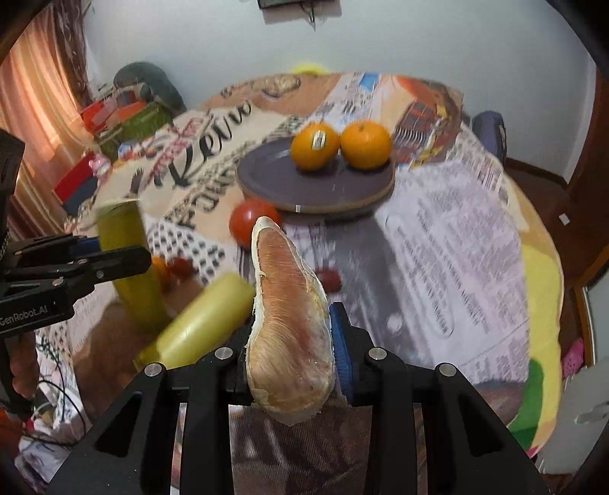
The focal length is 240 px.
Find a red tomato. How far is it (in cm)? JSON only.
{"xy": [244, 217], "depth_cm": 19.8}
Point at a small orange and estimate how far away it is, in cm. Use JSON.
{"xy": [366, 145], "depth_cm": 24.3}
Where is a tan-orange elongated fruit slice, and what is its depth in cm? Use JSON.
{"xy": [290, 355], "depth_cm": 7.5}
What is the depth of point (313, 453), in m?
0.103
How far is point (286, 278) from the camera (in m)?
0.110
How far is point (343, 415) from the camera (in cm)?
12.5
